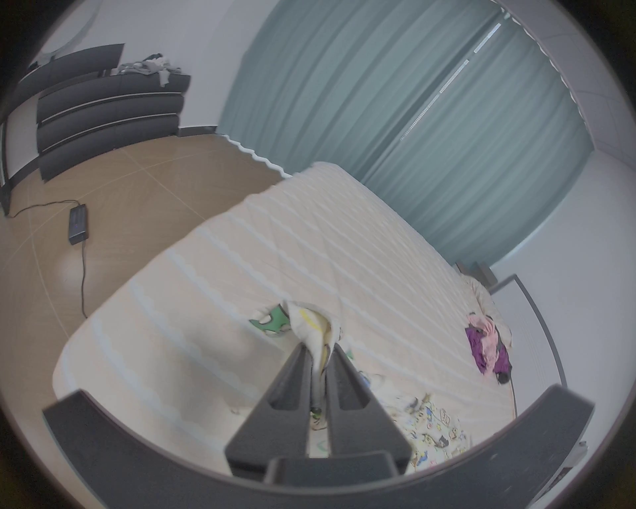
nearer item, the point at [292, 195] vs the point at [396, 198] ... The point at [292, 195]
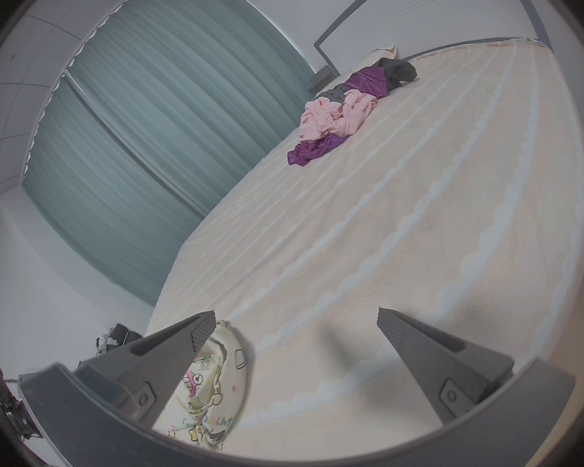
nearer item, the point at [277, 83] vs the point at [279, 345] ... The point at [279, 345]
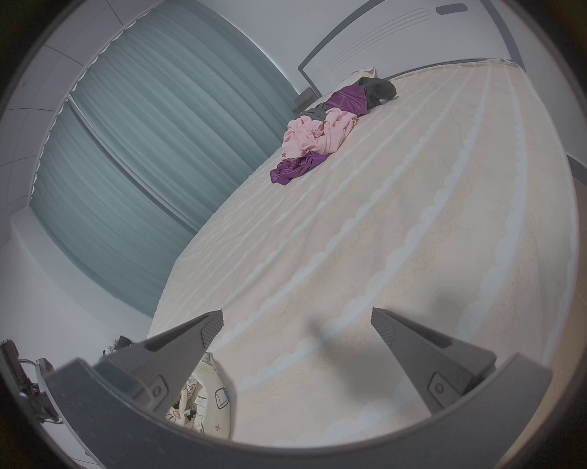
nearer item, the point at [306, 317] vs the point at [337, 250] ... The point at [306, 317]
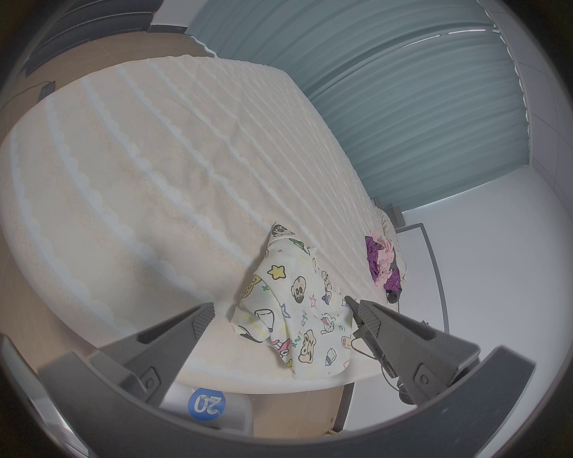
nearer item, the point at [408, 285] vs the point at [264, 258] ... The point at [264, 258]
